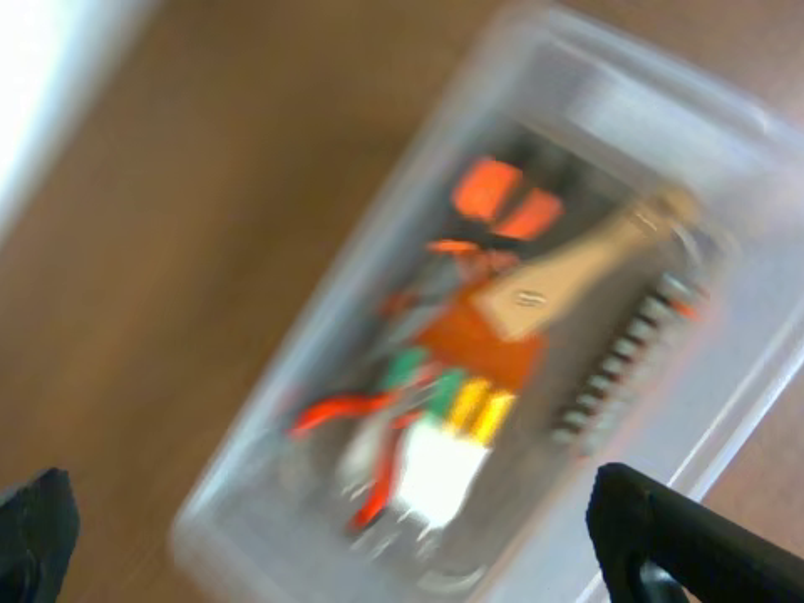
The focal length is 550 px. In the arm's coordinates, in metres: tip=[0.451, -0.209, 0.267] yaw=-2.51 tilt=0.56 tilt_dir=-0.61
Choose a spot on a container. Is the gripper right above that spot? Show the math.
Container: at (566, 86)
Where the gripper would land: (416, 385)
Error right in the picture ≈ 0.084 m
Error up in the picture ≈ 0.166 m
Picture right, in the arm's axes = (cos(yaw), sin(yaw)) = (cos(-2.51), sin(-2.51)) = (-0.807, -0.590)
Picture up, in the arm's axes = (-sin(yaw), cos(yaw)) = (0.590, -0.807)
Move = error right · picture right + error up · picture up = 0.084 · (-0.807, -0.590) + 0.166 · (0.590, -0.807) = (0.030, -0.184) m
Target = tip + move = (0.451, -0.209) + (0.030, -0.184) = (0.481, -0.393) m
Length of the move = √(0.030² + (-0.184)²) = 0.186 m
Lined up (within 0.02 m)? 0.186 ≥ 0.02, so no
